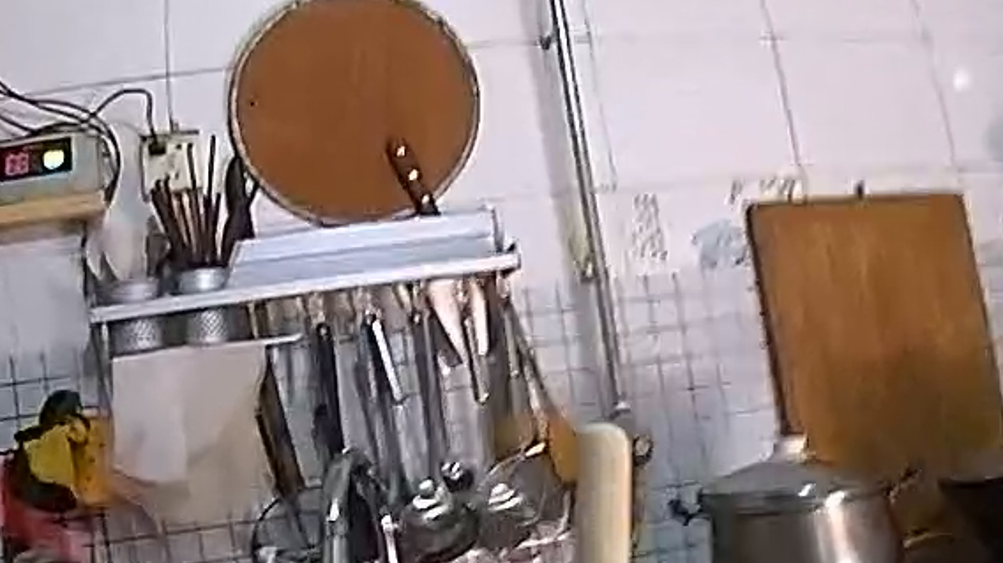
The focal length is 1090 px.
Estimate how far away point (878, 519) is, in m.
1.280
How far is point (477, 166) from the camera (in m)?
1.597
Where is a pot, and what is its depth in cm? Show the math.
Location: (800, 537)
Edge pixels: (711, 545), (890, 504)
Span in the image = √((890 − 711)² + (545 − 504)²) = 184 px
True span ≈ 22.4 cm
Distance = focal length × true span ÷ span in the image = 1090 × 22.4 ÷ 184 = 132.7 cm
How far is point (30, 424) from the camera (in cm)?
137.3
